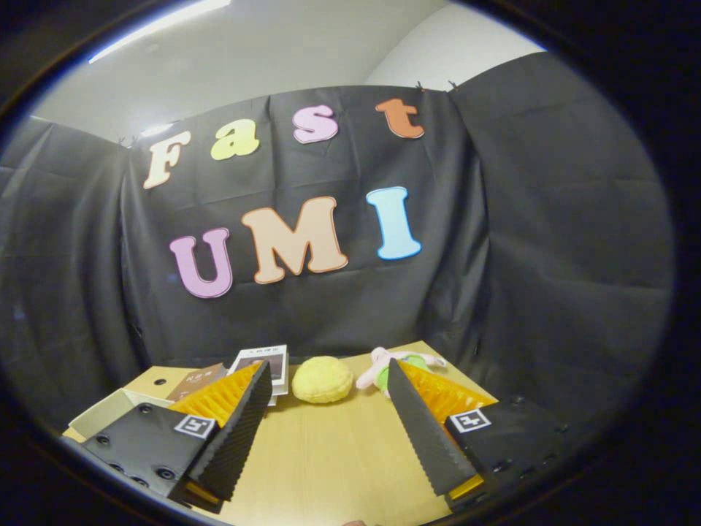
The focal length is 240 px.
Going straight from point (533,300) to the wooden table at pixel (334,452) covers 99 cm.
The distance from the camera to the wooden table at pixel (334,452) comes out to 34 cm.
The additional distance from the camera to point (477,356), beyond the brown card at pixel (198,380), is 51 cm.
Checking point (371,302) against the booklet at pixel (280,374), the one with less depth is the booklet at pixel (280,374).
The camera sees point (283,367) at a depth of 59 cm.
The booklet at pixel (280,374) and the brown card at pixel (198,380) are 35 cm apart.
Point (328,383) has a depth from the camera of 54 cm.
The camera is separated from point (315,402) by 56 cm.
